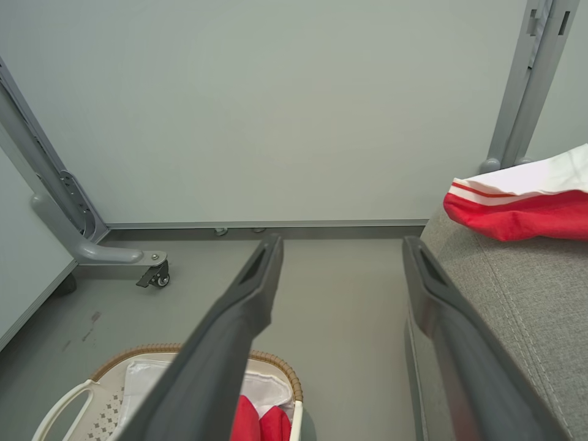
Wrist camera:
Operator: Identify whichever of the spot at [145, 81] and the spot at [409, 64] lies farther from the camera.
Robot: the spot at [145, 81]
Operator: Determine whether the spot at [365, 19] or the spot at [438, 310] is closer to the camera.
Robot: the spot at [438, 310]
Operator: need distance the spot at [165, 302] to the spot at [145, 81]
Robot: 471 mm
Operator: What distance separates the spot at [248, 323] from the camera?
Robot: 84 mm
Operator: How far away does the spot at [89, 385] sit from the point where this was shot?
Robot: 424 mm
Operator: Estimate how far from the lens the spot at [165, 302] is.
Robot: 722 mm
